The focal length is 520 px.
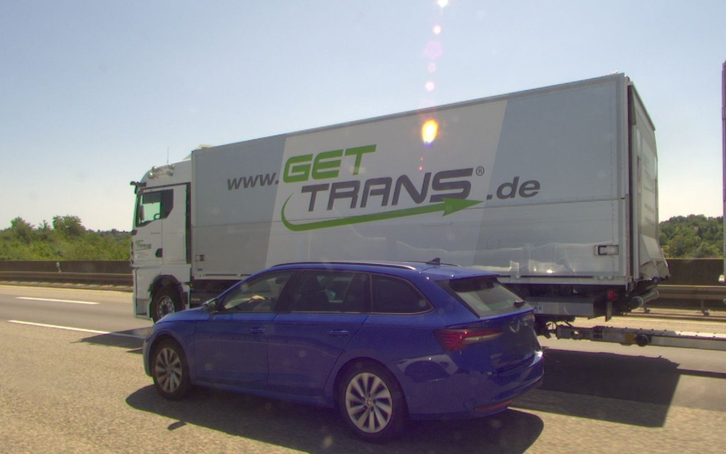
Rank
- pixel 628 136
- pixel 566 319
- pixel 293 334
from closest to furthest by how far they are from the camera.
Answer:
pixel 293 334 → pixel 628 136 → pixel 566 319

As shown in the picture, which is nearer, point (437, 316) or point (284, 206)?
point (437, 316)

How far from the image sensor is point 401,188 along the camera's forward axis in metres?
8.00

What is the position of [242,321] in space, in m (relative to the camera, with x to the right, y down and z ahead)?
(-1.16, 0.88, 5.14)

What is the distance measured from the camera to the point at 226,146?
10.3 metres

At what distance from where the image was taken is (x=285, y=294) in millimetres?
5121

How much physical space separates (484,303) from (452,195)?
3.53 meters

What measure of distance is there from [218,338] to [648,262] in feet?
16.4

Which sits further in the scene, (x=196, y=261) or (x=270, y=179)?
(x=196, y=261)

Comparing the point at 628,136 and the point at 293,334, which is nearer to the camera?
the point at 293,334

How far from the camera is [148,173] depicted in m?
12.1

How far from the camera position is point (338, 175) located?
28.8 ft

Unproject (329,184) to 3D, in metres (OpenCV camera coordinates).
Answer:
(-0.55, -0.67, 8.84)

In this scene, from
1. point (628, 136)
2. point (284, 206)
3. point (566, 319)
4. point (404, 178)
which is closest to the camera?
point (628, 136)

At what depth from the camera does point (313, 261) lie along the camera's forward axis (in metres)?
5.39

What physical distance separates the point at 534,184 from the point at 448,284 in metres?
3.20

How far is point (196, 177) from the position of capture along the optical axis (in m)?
10.9

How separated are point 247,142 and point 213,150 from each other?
0.99 metres

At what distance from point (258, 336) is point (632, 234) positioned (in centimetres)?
445

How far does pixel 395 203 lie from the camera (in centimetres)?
800

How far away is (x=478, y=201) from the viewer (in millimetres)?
7247

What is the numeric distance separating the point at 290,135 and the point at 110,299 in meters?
14.3

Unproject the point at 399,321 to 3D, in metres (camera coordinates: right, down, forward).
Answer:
(0.29, 0.74, 4.18)
